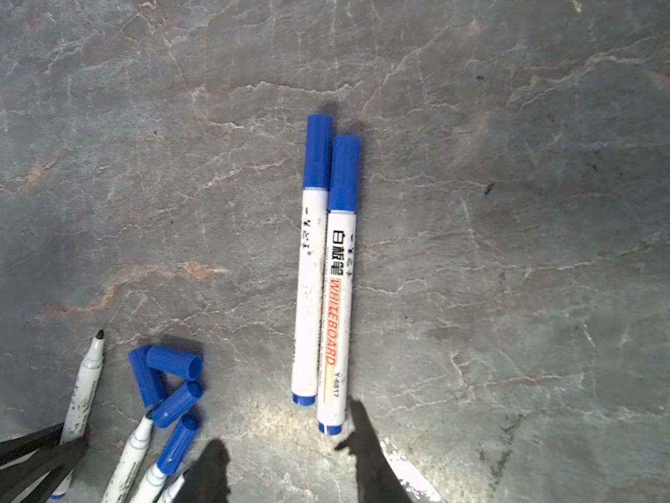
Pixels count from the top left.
Q: In this image, how far are the gripper's fingertips from the blue pen cap at pixel [348, 143] (cm)? Leave out the unit.
A: 13.4
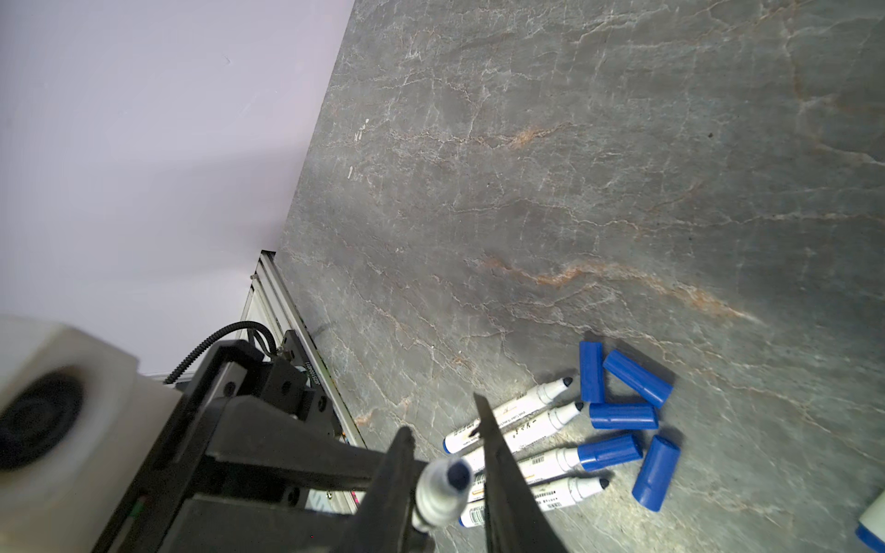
Q: In this image, how far are the gripper's fingertips from the blue pen cap at pixel [591, 348] (cm)? Leave out the unit.
A: 13.5
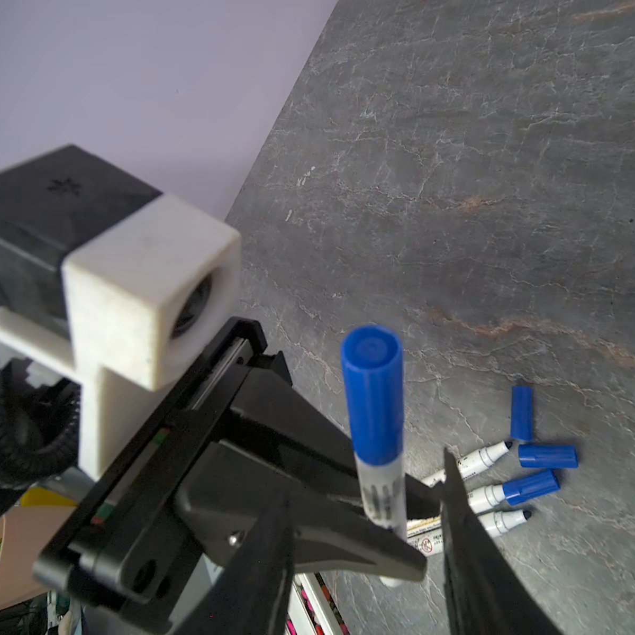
Q: In this image, how far are the gripper's fingertips from the blue pen cap at pixel [369, 404] (cm)? Leave out the unit.
A: 3.2
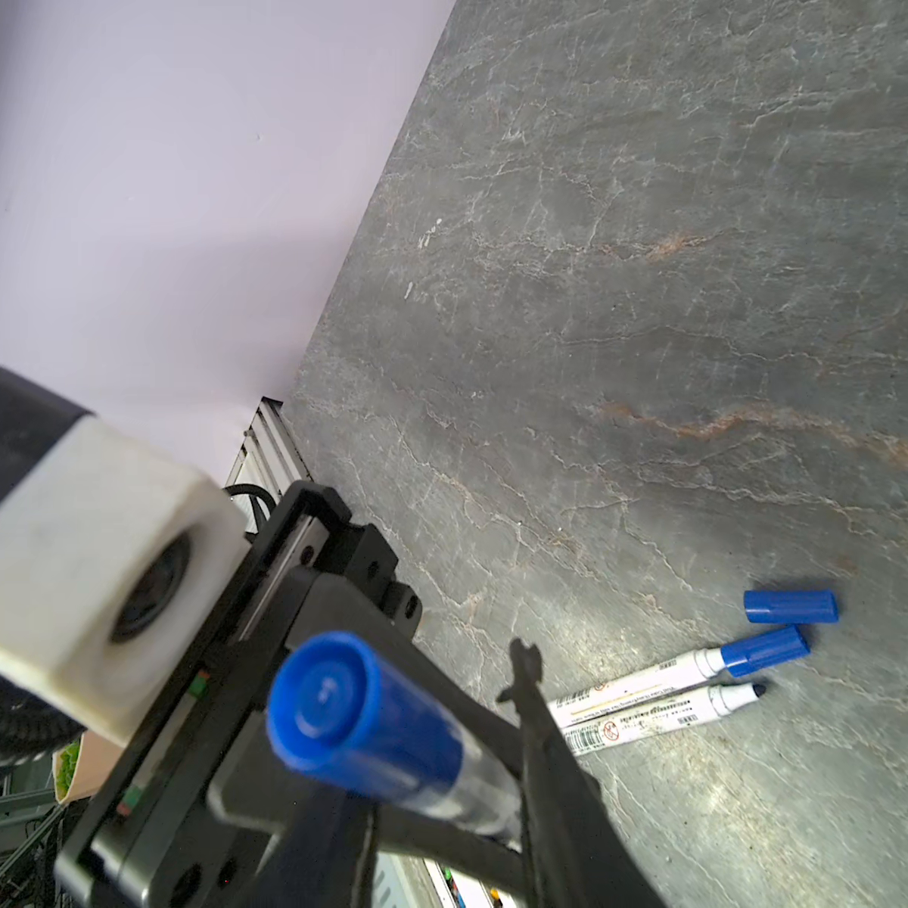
Q: In this image, how far are the gripper's fingertips from the blue cap at pixel [775, 648] (cm)? Leave out the unit.
A: 19.8
